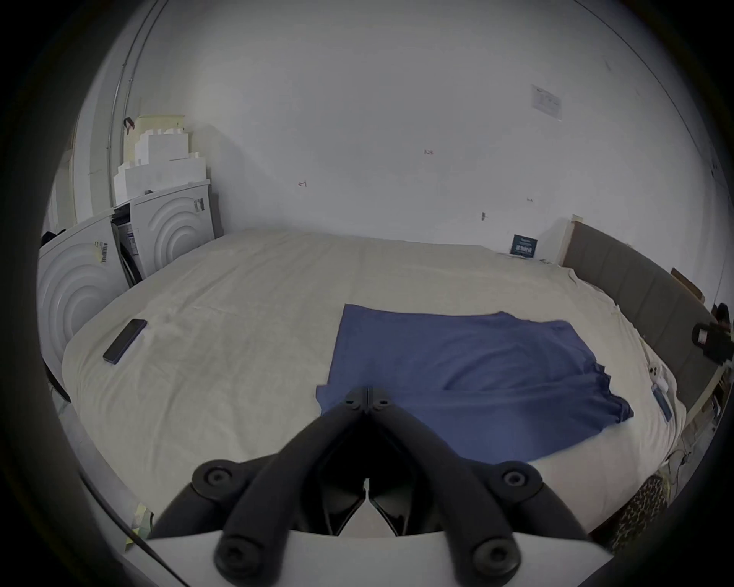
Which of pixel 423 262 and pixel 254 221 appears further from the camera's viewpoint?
pixel 254 221

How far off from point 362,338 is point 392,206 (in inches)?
33.13

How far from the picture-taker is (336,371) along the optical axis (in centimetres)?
35.3

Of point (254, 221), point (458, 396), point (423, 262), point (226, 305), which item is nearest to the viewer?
point (458, 396)

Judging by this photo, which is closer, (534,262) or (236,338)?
(236,338)

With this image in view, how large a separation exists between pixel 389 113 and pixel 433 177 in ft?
1.294

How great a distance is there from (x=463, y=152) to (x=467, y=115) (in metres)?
0.209

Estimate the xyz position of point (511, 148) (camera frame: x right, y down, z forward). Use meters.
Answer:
(0.749, -0.759, 0.792)

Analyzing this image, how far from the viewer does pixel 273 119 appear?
855mm

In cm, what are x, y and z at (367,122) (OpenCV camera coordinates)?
(-0.3, -84.2, 84.8)

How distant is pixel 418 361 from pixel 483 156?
1.066 meters

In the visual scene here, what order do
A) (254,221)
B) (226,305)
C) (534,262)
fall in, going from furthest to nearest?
(254,221), (534,262), (226,305)

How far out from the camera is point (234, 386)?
299mm

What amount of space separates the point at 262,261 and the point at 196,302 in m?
0.296

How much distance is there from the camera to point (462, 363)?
1.235ft

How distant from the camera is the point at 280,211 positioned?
1134 millimetres

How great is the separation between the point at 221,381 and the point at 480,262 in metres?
0.956

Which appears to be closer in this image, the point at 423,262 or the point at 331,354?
the point at 331,354

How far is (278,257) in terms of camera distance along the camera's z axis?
29.78 inches

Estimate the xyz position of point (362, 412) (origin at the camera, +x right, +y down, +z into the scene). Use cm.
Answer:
(-0.2, 5.2, 8.6)

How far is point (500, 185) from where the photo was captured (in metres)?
0.908

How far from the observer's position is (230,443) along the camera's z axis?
0.215 metres

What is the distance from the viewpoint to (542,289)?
64.6 cm
